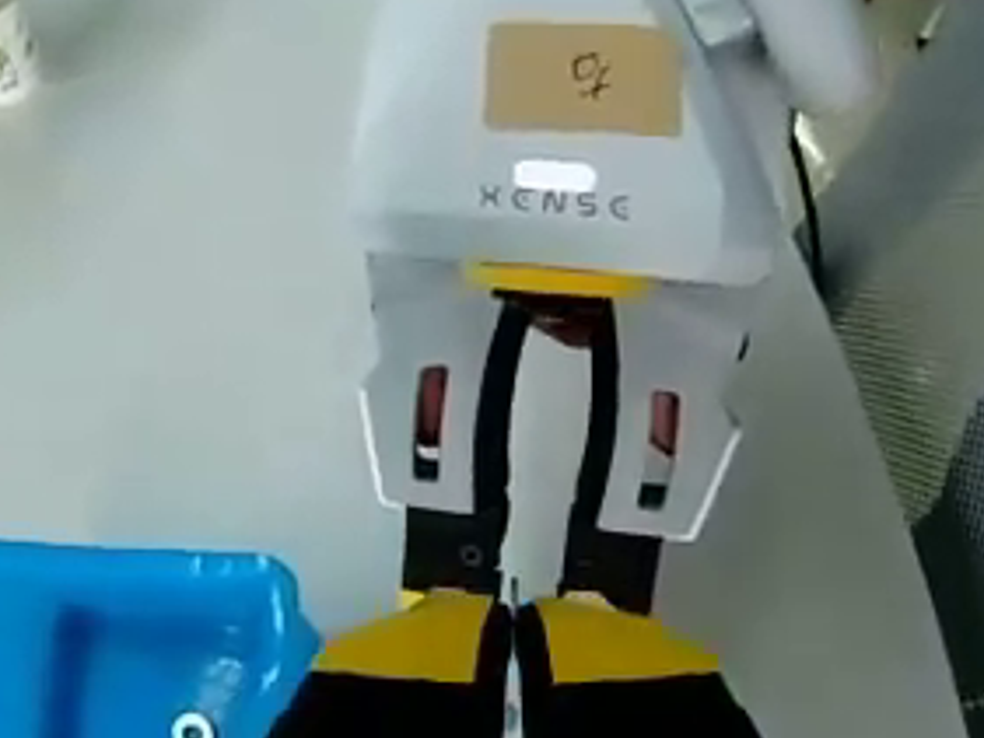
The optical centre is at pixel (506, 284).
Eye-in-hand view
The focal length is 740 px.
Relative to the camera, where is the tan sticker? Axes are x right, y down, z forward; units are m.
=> [0.006, -0.024, 0.093]
